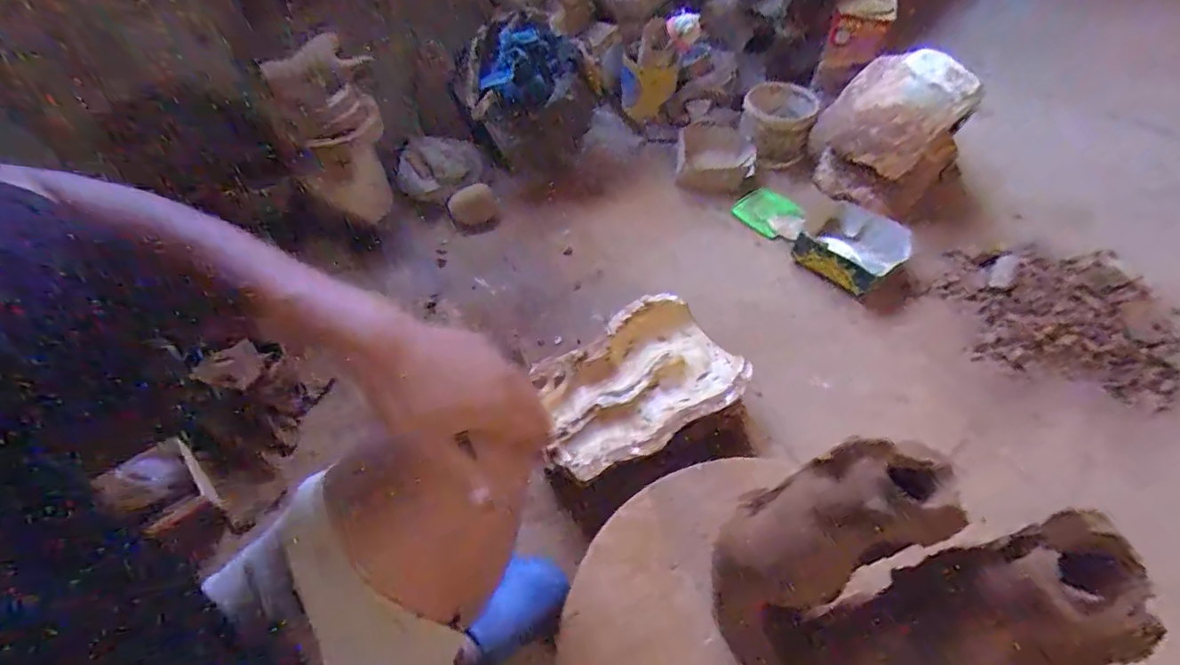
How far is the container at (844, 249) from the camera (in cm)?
116.7
